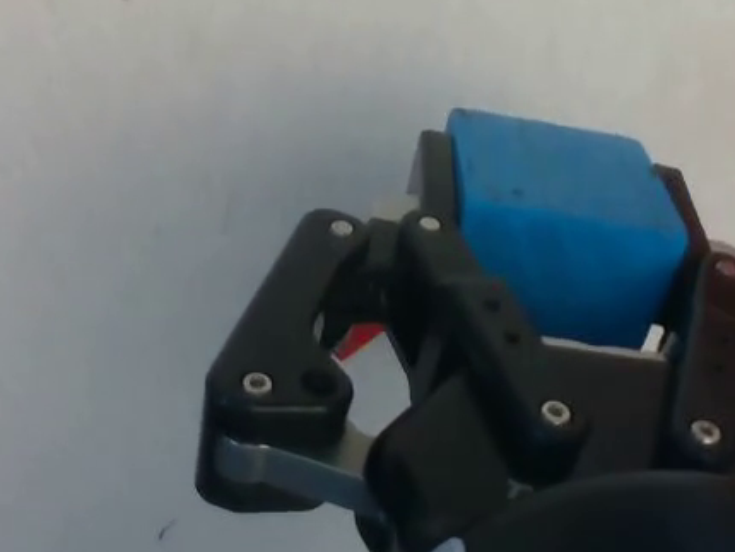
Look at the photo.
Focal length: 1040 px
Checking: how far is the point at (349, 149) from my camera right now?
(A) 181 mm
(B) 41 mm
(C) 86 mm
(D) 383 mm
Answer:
(D) 383 mm
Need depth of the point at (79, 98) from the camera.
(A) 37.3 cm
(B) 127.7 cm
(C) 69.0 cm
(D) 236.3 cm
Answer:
(A) 37.3 cm
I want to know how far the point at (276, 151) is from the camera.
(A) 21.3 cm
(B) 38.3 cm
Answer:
(B) 38.3 cm
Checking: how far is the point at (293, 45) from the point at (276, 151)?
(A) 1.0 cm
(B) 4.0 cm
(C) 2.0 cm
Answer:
(B) 4.0 cm
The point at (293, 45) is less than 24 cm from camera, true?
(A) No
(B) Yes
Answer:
(A) No
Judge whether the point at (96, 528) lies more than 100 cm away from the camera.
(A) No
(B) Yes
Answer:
(A) No
